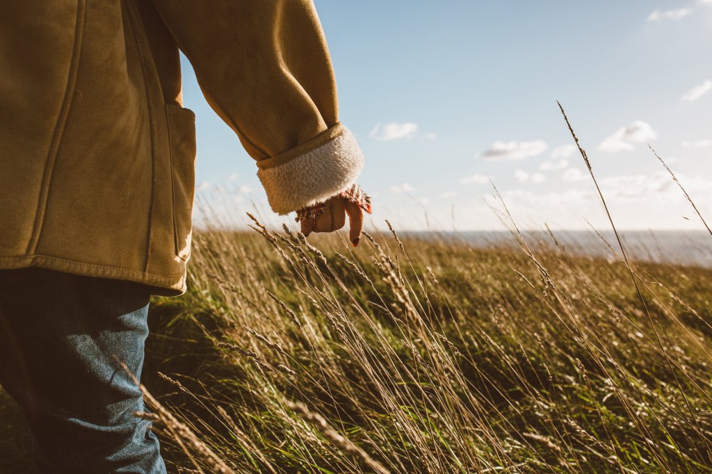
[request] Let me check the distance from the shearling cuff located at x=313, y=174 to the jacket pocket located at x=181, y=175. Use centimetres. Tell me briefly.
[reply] Just about 17.9 cm.
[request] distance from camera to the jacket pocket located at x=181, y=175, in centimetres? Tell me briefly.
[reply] It's 66.1 cm away.
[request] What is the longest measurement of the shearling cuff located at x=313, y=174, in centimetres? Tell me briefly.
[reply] I'd guess 15.0 cm.
